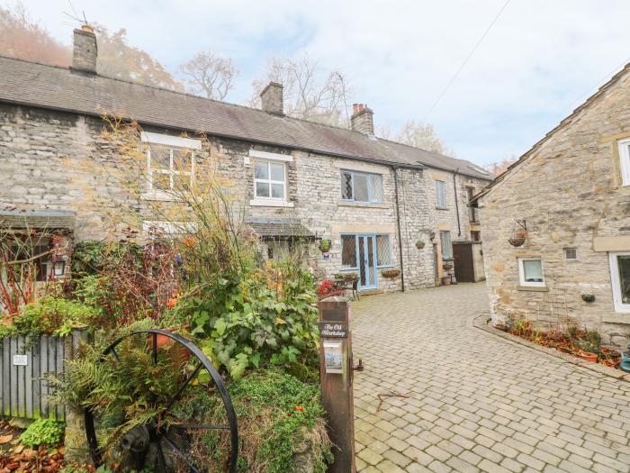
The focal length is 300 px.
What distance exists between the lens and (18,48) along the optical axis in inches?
779

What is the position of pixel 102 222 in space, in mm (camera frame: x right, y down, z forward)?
(-5845, -395, 8336)

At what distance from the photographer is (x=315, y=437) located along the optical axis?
97.8 inches

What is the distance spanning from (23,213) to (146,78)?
21329mm

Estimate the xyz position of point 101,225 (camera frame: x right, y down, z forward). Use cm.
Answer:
(-585, -30, 831)

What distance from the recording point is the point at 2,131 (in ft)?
24.8

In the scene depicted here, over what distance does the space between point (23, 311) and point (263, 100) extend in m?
12.8

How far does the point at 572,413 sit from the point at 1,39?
31.3 m

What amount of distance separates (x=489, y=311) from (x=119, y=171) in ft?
36.9

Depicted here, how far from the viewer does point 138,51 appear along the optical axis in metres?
24.8

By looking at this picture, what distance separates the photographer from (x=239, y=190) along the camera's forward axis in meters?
10.2

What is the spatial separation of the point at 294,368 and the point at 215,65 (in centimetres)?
2585

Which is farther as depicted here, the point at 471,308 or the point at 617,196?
the point at 471,308

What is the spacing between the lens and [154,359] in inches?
112

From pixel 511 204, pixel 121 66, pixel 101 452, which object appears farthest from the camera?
pixel 121 66

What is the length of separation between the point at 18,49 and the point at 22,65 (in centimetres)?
1566

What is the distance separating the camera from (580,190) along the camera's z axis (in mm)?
6125

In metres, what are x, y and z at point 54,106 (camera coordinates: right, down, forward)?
(-6.83, -3.40, 7.96)

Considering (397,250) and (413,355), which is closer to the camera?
(413,355)

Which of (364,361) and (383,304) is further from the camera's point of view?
(383,304)

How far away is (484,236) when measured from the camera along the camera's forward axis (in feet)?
25.5

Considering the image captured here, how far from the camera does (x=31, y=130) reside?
7.84 metres

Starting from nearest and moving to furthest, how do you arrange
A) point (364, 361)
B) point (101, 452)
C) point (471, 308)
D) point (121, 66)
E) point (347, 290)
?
1. point (101, 452)
2. point (364, 361)
3. point (471, 308)
4. point (347, 290)
5. point (121, 66)
